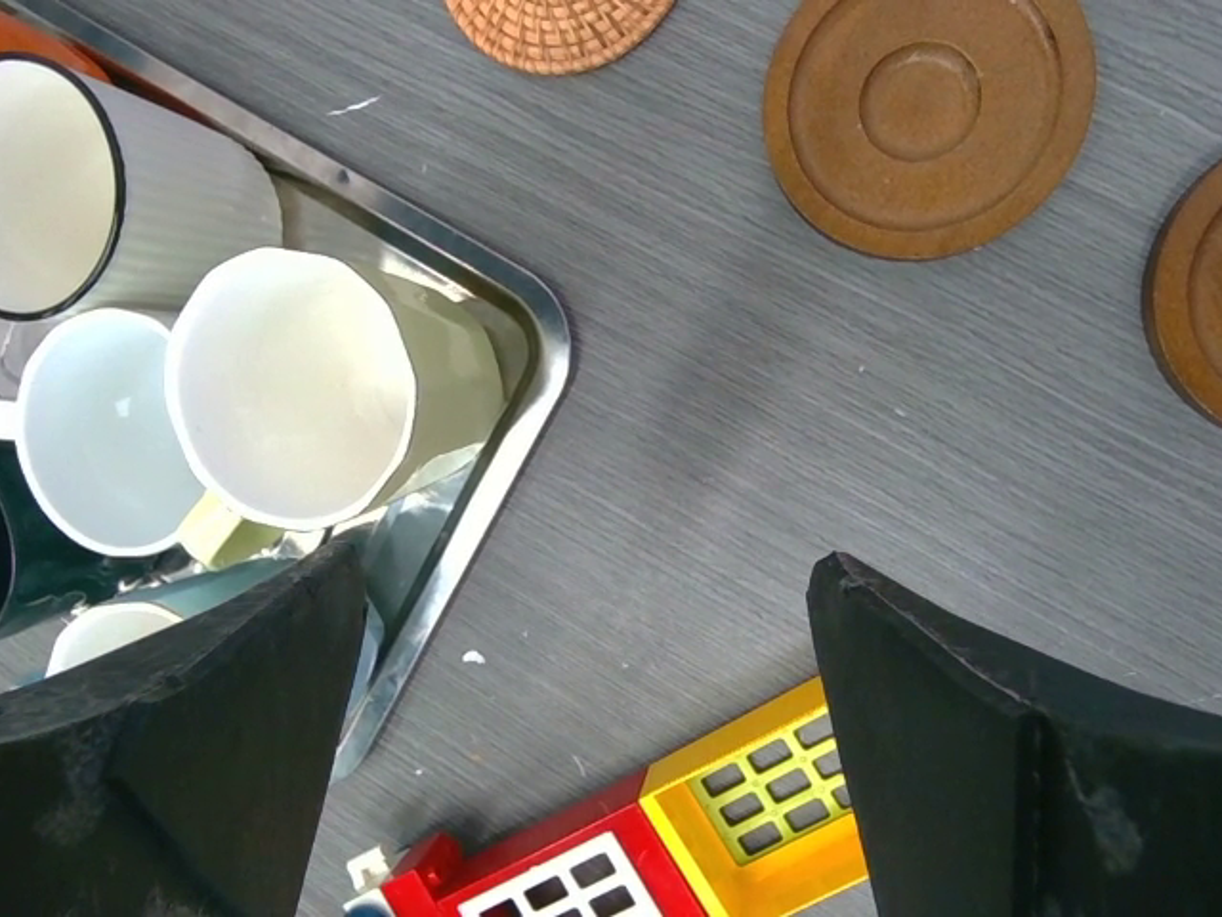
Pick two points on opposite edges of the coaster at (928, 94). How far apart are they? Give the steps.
Physical size ≈ 10.7 cm
Opposite edges: (764, 129), (1085, 129)
Apparent size = 1085 - 764 = 321 px
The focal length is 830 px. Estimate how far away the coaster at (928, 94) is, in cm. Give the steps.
Distance from the camera = focal length × physical size / apparent size = 830 × 10.7 / 321 = 27.7 cm
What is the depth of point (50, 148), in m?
0.301
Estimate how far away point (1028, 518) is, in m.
0.302
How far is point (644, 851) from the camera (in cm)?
31.2
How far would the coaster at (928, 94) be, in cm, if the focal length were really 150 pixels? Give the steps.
Distance from the camera = focal length × physical size / apparent size = 150 × 10.7 / 321 = 5.0 cm
